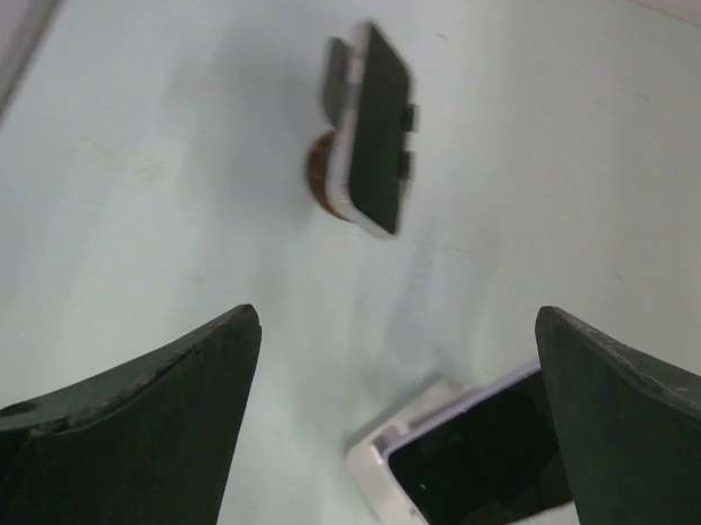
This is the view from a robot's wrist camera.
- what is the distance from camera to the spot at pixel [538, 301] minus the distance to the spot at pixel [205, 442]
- Around 31.4 centimeters deeper.
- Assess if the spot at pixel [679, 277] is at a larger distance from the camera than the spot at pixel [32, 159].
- Yes
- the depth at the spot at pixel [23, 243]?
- Depth: 37.4 centimeters.
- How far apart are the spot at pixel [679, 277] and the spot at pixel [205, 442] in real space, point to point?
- My estimate is 50.5 centimeters.
